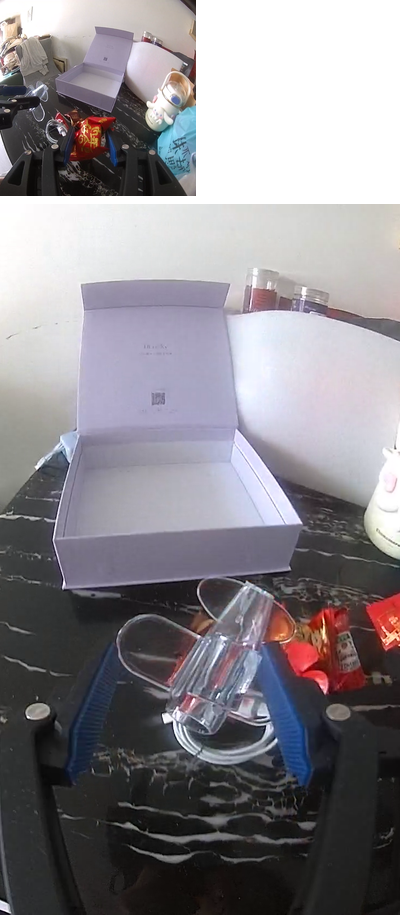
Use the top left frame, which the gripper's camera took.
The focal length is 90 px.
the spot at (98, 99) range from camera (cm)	28.7
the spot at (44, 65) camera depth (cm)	85.8
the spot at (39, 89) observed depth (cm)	12.7
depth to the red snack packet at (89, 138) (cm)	9.2
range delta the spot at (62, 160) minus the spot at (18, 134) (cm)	-11.6
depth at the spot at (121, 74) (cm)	43.6
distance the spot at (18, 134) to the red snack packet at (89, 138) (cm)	24.0
